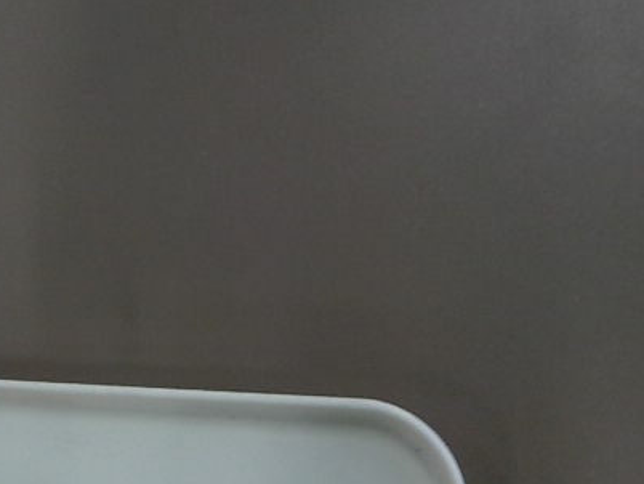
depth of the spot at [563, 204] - 265 mm.
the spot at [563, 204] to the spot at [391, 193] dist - 59 mm.
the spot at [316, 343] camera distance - 273 mm.
